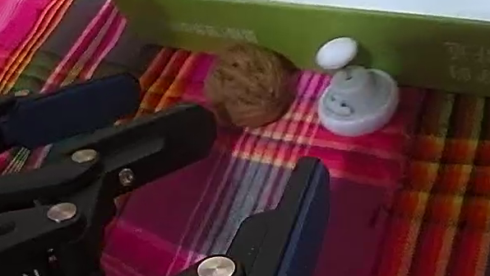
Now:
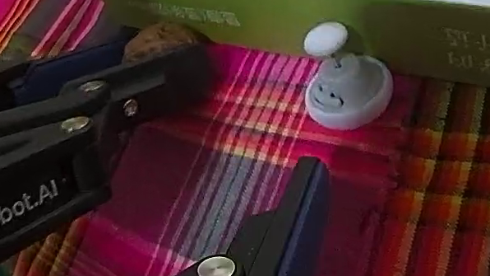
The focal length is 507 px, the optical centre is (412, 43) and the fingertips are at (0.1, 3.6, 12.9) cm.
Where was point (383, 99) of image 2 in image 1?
[390, 108]
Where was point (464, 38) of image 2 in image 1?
[464, 51]
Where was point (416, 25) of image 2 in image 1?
[420, 40]
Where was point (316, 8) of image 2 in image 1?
[327, 25]
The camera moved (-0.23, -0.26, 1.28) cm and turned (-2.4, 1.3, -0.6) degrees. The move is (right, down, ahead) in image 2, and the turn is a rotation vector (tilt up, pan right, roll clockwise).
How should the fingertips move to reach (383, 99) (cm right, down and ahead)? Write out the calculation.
Match in image 1: (390, 108)
Lens distortion: small
Corrected for the turn = (390, 108) rotated by (2.4, -1.3, 0.6) degrees = (378, 86)
Parallax in y = 86 − 99 = -13 px
Pixels from centre = 86 − 43 = 43 px
Depth = (focal length × move down − pixels from centre × move ahead) / parallax = (507 × (-0.26) − 43 × 1.28) / (-13) = (-131.82 − 55.04) / (-13) = -186.86 / (-13) = 14.4 cm
Right of the camera = (x − centre x) × depth / focal length = (383 − 412) × 14.4 / 507 = -0.8 cm
Down from the camera = (y − centre y) × depth / focal length = (99 − 43) × 14.4 / 507 = 1.6 cm
Offset = (right, down, depth) − fingertips = (-0.8, 1.6, 14.4) − (0.1, 3.6, 12.9) = (-0.9, -2.0, 1.5) cm
Between the fingers? no
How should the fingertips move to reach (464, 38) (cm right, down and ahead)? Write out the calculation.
Match in image 1: (464, 51)
Lens distortion: small
Corrected for the turn = (464, 51) rotated by (2.4, -1.3, 0.6) degrees = (452, 30)
Parallax in x = 452 − 464 = -12 px
Pixels from centre = 452 − 412 = 40 px
Depth = (focal length × move right − pixels from centre × move ahead) / parallax = (507 × (-0.23) − 40 × 1.28) / (-12) = (-116.61 − 51.2) / (-12) = -167.81 / (-12) = 14.0 cm
Right of the camera = (x − centre x) × depth / focal length = (464 − 412) × 14.0 / 507 = 1.4 cm
Down from the camera = (y − centre y) × depth / focal length = (38 − 43) × 14.0 / 507 = -0.1 cm
Offset = (right, down, depth) − fingertips = (1.4, -0.1, 14.0) − (0.1, 3.6, 12.9) = (1.3, -3.7, 1.1) cm
Between the fingers? no
